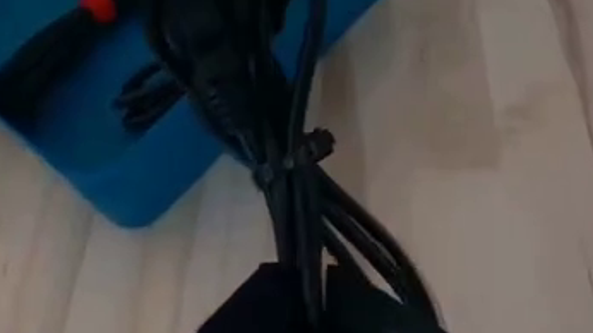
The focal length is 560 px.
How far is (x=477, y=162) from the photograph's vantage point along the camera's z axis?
29.4 centimetres

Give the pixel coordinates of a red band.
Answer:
(98, 6)

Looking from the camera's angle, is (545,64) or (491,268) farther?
(545,64)

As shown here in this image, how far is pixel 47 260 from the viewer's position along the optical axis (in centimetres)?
27.7

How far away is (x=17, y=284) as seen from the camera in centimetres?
27.0

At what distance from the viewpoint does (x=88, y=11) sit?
1.115 feet

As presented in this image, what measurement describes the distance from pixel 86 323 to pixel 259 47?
0.203 m

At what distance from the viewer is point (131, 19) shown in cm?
36.2

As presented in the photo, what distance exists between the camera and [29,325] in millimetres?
258

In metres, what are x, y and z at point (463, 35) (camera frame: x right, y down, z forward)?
(0.099, -0.078, 0.344)

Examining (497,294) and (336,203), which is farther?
(497,294)

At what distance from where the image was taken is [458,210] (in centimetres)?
28.0

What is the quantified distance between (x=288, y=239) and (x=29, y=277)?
0.222 meters

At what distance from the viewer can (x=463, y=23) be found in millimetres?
349

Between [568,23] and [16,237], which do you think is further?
[568,23]

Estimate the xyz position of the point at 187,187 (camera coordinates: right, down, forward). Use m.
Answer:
(-0.058, 0.012, 0.292)

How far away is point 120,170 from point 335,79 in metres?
0.147

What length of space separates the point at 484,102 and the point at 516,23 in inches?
2.59

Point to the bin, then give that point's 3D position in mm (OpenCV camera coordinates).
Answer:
[139,186], at (-73, 9, 253)
